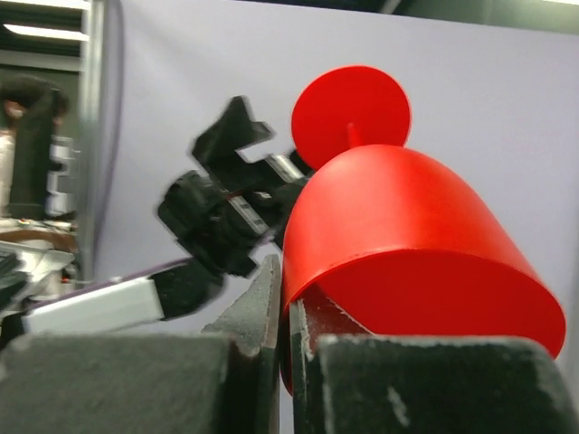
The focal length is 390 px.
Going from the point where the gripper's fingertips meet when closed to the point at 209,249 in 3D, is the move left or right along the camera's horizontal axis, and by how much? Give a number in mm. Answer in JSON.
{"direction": "left", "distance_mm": 90}

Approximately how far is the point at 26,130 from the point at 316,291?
2.579 feet

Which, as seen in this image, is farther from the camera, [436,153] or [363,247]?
[436,153]

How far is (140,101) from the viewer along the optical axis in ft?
2.535

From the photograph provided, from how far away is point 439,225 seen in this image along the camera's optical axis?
0.321ft

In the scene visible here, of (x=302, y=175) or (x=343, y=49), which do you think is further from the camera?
(x=343, y=49)

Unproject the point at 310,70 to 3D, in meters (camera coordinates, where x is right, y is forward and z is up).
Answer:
(0.042, 0.771, 0.288)

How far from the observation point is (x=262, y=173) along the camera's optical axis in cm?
39.6

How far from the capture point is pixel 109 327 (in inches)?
18.53

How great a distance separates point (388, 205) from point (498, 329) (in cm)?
6.3

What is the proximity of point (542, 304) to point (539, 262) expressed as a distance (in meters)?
0.826

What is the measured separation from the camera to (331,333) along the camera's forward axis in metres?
0.077

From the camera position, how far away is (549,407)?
0.101 ft

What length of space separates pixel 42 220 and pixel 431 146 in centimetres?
71.7

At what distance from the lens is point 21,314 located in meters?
0.479

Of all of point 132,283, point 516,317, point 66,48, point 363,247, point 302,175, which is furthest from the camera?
point 66,48

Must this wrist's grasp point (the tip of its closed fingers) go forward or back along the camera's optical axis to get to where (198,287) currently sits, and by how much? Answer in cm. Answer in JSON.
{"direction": "forward", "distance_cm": 28.7}

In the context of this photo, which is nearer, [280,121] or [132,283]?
[132,283]

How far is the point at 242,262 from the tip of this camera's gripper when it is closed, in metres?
0.301

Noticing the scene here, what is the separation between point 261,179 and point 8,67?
5382mm

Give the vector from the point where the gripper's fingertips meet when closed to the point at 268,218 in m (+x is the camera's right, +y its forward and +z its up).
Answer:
(-0.019, 0.229, 0.016)

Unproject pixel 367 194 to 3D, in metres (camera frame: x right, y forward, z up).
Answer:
(0.023, 0.113, 0.006)

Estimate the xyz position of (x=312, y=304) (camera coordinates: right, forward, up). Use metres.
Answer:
(0.006, 0.095, -0.021)

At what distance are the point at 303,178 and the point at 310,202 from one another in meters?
0.284

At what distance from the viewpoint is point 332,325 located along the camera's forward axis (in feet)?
0.269

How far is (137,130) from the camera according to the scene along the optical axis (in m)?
0.776

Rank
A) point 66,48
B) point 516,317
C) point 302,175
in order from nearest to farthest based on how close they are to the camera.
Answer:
1. point 516,317
2. point 302,175
3. point 66,48
